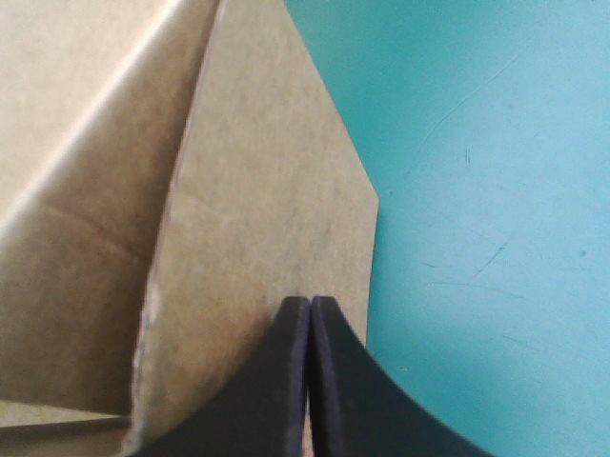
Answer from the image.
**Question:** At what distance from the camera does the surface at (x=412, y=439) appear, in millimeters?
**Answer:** ~63 mm

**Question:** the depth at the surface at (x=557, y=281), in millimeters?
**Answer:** ~239 mm

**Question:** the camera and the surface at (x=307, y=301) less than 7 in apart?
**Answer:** Yes

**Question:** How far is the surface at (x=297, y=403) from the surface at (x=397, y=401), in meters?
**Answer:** ~0.016 m

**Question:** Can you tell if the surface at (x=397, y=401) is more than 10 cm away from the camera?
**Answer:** No

